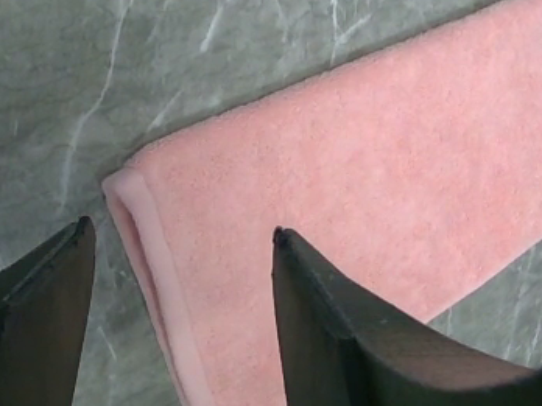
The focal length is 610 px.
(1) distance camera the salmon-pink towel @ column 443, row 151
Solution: about 37 cm
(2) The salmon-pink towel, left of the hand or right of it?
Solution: right
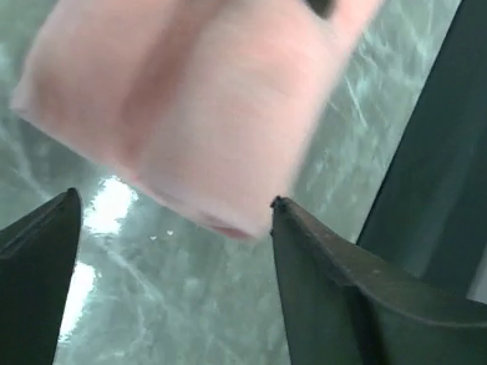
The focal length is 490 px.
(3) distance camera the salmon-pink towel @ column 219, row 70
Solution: about 22 cm
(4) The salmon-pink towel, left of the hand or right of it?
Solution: right
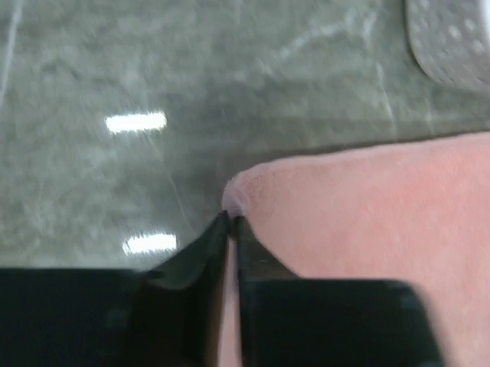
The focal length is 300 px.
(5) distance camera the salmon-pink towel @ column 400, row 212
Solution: about 25 cm
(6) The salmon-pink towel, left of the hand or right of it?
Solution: right
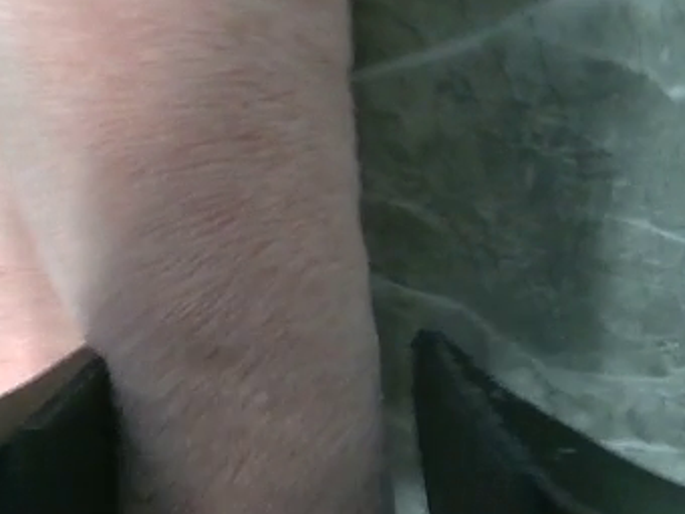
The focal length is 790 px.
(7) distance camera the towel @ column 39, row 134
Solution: about 12 cm
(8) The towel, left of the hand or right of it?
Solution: left
